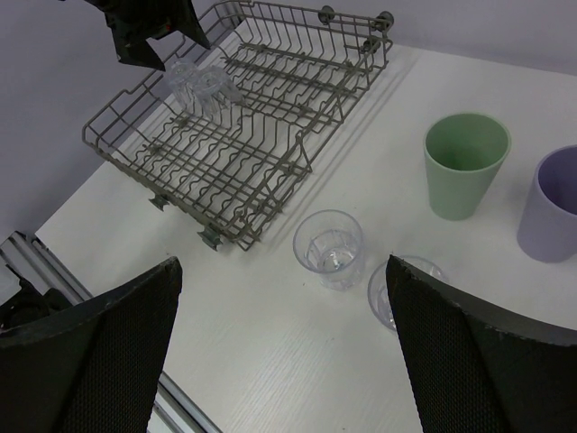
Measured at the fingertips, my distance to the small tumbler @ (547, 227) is 33.4 centimetres.
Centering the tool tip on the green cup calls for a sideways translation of 22.4 centimetres right.
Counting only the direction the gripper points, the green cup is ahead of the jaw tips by 26.2 centimetres.
